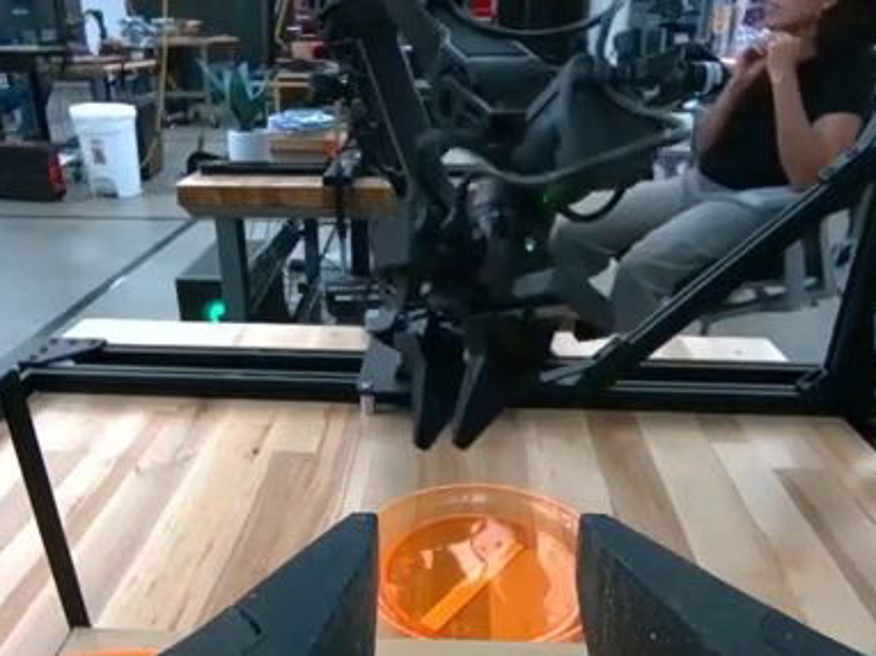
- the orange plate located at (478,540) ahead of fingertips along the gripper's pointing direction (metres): 0.329
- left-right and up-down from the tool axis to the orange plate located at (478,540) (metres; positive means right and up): [0.026, -0.181]
